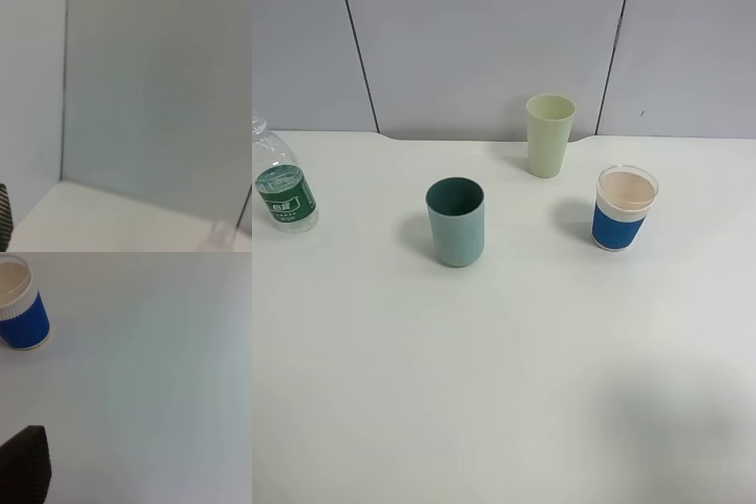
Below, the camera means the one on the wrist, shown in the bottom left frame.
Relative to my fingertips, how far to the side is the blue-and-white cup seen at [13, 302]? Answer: 168 mm left or so.
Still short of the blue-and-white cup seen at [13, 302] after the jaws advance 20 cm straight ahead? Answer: Yes.
